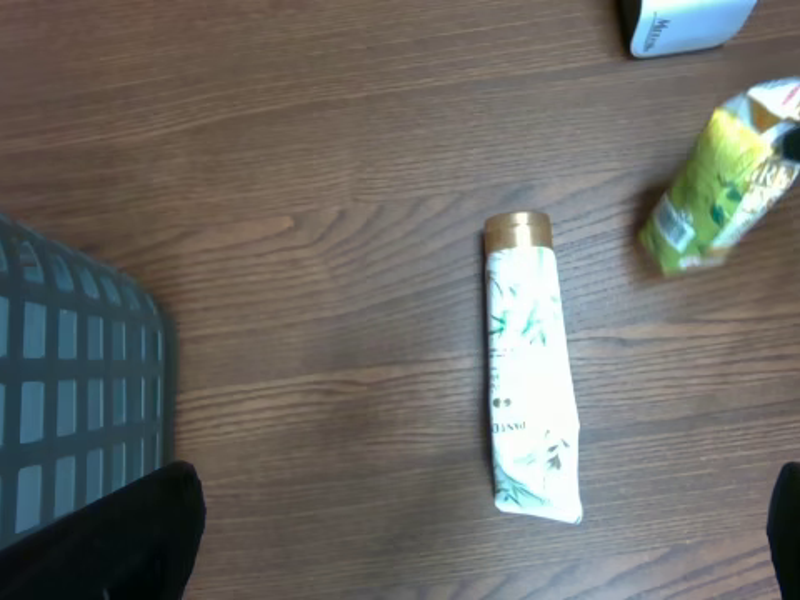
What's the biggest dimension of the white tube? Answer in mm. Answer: About 205 mm.
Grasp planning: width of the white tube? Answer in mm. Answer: About 57 mm.
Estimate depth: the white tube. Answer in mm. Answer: About 357 mm.
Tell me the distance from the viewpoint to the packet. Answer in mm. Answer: About 317 mm.
